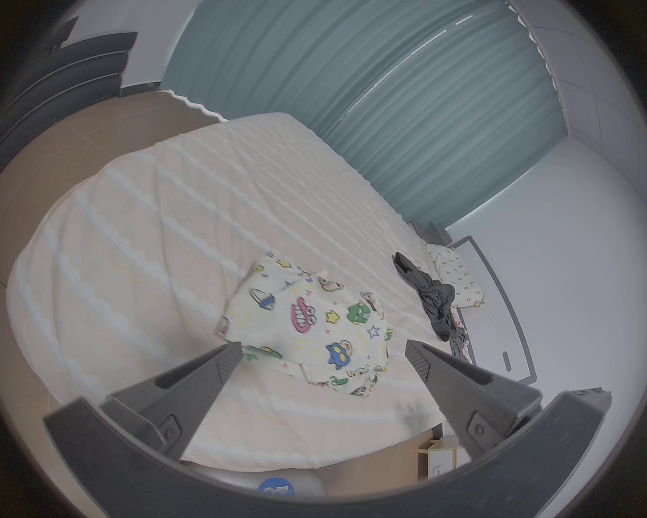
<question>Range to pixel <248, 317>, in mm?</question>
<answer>185</answer>
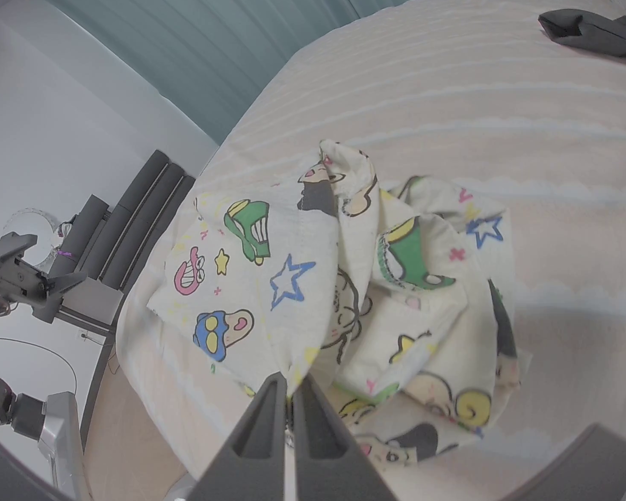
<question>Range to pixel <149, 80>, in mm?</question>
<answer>1292</answer>
